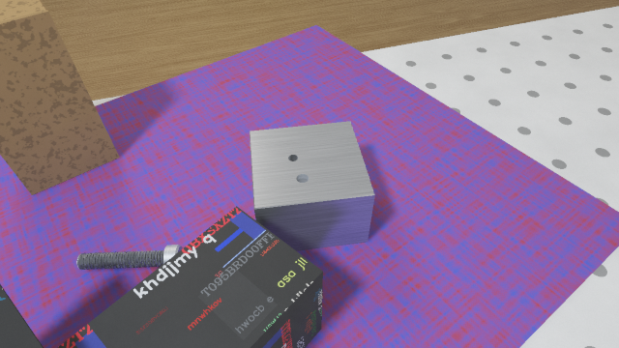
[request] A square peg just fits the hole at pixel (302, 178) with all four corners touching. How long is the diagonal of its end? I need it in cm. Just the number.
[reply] 0.7
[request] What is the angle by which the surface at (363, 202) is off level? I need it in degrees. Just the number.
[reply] 90
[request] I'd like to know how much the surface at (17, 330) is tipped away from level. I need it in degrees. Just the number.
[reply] 29
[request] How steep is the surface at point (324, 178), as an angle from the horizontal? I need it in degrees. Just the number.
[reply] 0
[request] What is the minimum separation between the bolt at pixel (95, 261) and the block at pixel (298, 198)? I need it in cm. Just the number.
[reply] 4.7
